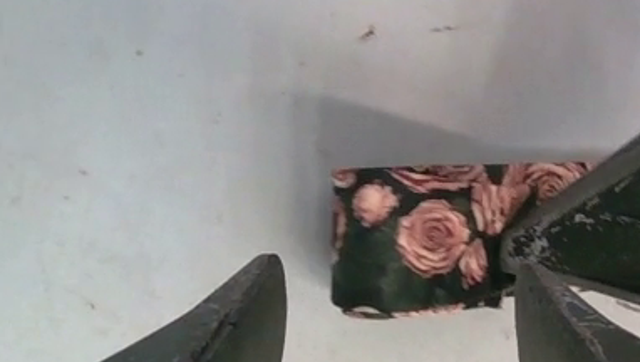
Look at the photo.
[INFO] closest between the spot at [292, 116] and the spot at [622, 101]: spot at [292, 116]
[INFO] sensor-to-spot at [106, 237] distance (inches): 8.2
[INFO] greater camera distance (the spot at [506, 71], the spot at [104, 200]): spot at [506, 71]
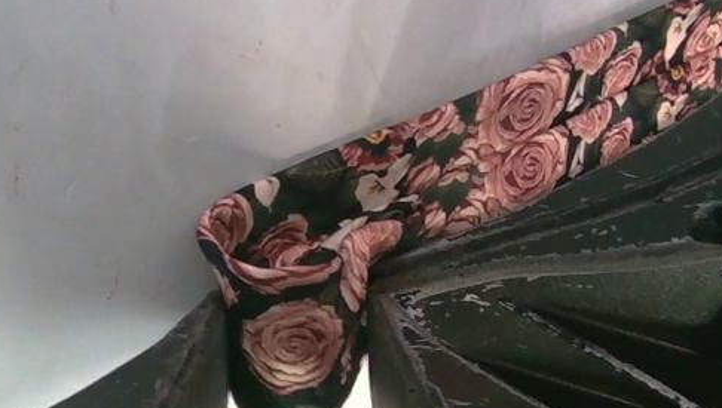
[INFO] sensor-to-spot at [43, 281] distance (inches): 4.8
[INFO] greater camera distance (the spot at [138, 166], the spot at [345, 74]): spot at [345, 74]
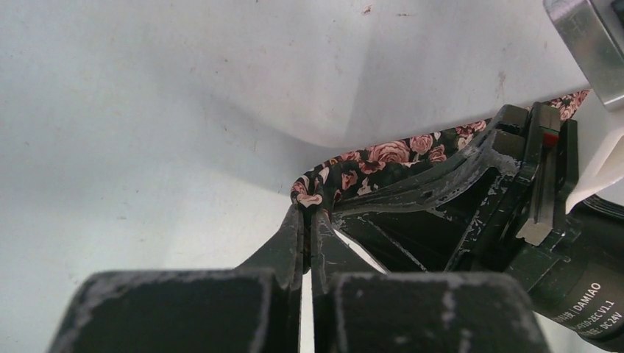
[INFO] sensor-to-spot at [413, 34] distance (inches): 8.9
